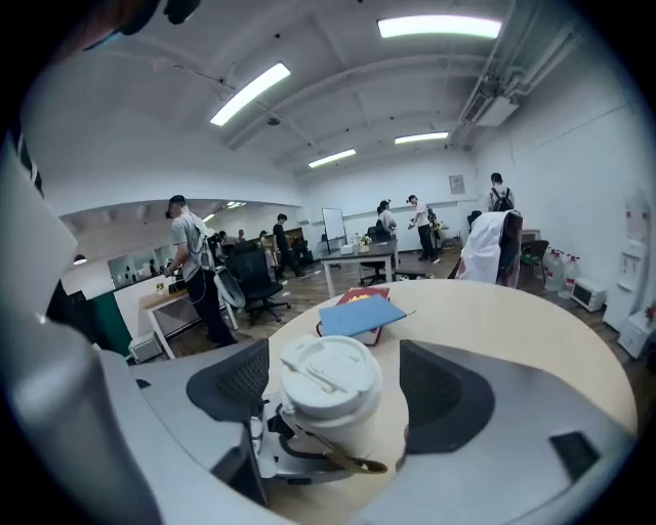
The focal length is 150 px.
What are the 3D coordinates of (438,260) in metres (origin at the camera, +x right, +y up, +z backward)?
(2.580, 0.106, -3.322)

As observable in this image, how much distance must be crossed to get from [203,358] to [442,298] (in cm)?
67.2

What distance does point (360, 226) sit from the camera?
16.635ft

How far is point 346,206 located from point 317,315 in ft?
16.36

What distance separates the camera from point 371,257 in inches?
61.86

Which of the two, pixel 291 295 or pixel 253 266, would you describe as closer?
pixel 253 266

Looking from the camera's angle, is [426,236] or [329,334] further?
[426,236]

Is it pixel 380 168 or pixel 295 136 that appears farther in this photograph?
pixel 380 168

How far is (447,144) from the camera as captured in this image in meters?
3.20

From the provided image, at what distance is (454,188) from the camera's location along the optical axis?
3620 millimetres

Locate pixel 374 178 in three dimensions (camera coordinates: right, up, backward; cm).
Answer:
(136.9, 275.1, -446.2)

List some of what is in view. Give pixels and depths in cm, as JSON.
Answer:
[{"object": "lid", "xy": [330, 371], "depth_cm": 10.8}]

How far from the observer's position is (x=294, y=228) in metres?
5.63

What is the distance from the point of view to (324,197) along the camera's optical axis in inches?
205.39

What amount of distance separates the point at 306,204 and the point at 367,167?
2.50m

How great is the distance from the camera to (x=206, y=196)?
2.51 meters

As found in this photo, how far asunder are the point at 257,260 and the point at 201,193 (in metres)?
2.00

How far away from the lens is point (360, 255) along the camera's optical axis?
5.328ft
